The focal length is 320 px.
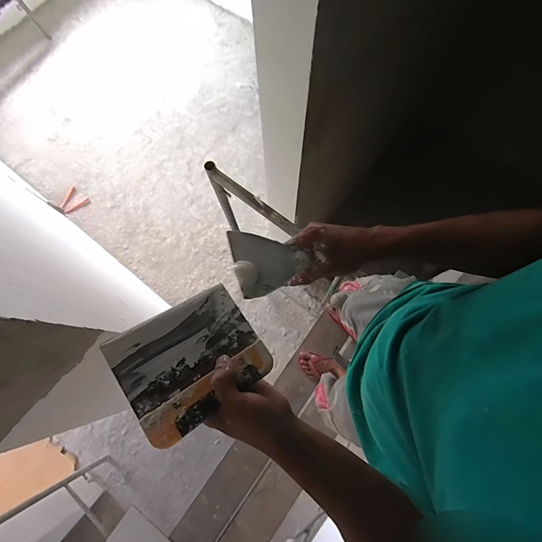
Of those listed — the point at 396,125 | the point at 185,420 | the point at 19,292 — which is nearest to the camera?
the point at 185,420

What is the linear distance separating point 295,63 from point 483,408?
107.0cm

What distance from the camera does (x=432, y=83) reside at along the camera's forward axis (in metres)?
1.01

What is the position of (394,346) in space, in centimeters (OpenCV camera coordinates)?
(16.2, 9.9, 42.3)

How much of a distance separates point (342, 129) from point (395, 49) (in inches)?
15.06

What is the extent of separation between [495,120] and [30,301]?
56.76 inches

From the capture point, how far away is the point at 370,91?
1082 millimetres

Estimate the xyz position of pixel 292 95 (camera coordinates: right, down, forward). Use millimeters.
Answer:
(75, -619, 1143)

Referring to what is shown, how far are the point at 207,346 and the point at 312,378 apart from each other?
3.577ft

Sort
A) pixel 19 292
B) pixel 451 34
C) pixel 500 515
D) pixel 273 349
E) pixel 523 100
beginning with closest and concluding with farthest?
pixel 500 515 → pixel 19 292 → pixel 451 34 → pixel 523 100 → pixel 273 349

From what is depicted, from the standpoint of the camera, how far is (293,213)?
1819 mm

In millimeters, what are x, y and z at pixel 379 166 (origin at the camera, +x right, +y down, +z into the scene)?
(488, -469, 1461)

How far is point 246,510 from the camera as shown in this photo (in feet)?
4.24

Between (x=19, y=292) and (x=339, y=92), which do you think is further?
(x=339, y=92)

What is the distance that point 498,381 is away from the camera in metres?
0.25

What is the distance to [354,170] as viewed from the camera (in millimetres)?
1514

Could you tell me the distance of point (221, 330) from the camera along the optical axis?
0.37 meters

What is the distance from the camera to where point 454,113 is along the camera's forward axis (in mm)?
1103

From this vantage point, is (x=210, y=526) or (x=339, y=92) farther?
(x=210, y=526)

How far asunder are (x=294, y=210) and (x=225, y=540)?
1.51 metres

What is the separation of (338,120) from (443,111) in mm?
360

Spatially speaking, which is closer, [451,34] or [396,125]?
[451,34]

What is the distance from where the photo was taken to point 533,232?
1.220 feet
